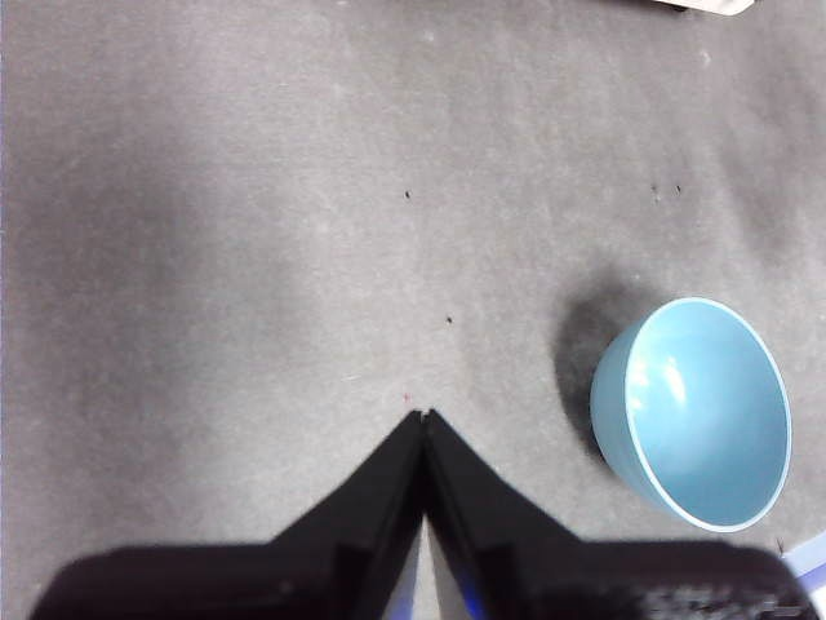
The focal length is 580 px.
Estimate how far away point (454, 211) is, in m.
0.335
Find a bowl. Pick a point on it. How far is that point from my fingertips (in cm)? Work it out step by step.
Where the fingertips would meet: pixel (427, 451), depth ≈ 12.3 cm
Bowl: pixel (697, 413), depth ≈ 36.7 cm
Ahead = object depth - fingertip depth = 36.7 - 12.3 = 24.4 cm
Right of the fingertips ≈ 17.0 cm
Down from the fingertips ≈ 3.5 cm
Total distance = sqrt(ahead^2 + right^2 + down^2) = sqrt(24.4^2 + 17.0^2 + 3.5^2) = 29.9 cm
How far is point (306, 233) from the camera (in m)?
0.294
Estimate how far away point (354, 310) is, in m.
0.296
